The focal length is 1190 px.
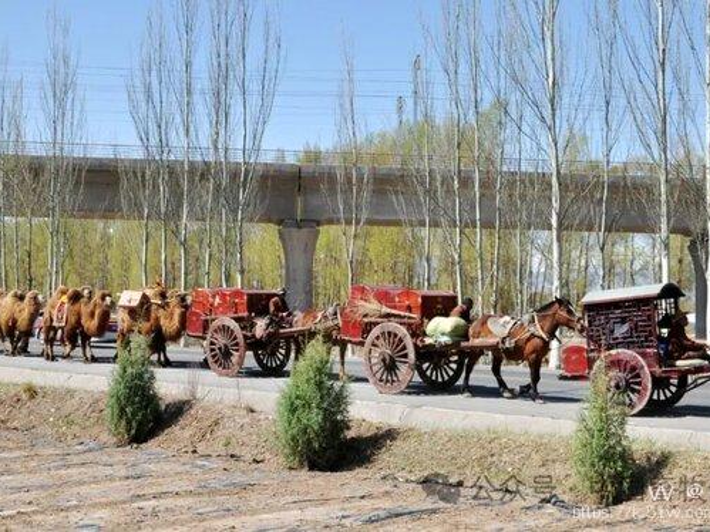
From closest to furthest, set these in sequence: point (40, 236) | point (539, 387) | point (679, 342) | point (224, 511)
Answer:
1. point (224, 511)
2. point (679, 342)
3. point (539, 387)
4. point (40, 236)

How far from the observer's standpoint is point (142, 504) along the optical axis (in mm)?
12934

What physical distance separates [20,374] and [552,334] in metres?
11.6

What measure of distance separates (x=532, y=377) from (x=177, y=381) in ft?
20.4

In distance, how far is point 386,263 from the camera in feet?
195

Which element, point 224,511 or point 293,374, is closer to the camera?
point 224,511

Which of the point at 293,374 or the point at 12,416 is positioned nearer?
the point at 293,374

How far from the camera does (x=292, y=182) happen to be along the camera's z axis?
46409 millimetres

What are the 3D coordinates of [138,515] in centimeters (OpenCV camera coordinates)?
(-222, 256, 1231)

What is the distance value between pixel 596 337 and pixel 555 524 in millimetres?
4692

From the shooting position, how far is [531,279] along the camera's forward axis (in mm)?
51605

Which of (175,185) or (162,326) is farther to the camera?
(175,185)

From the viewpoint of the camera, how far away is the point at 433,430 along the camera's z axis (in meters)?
15.0

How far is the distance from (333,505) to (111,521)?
7.40 ft

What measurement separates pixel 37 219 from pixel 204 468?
41.7 metres

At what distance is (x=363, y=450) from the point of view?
15218mm

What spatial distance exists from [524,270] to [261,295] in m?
21.8

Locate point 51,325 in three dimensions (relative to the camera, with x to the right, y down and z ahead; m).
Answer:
(-6.86, 1.34, 27.29)

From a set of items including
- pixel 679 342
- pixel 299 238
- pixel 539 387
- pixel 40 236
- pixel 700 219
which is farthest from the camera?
pixel 40 236

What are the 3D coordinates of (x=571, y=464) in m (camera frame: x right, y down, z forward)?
(2.29, 2.11, 12.49)

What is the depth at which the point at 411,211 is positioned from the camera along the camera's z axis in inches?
1838

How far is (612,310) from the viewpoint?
15.2 meters

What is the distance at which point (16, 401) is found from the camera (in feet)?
72.3
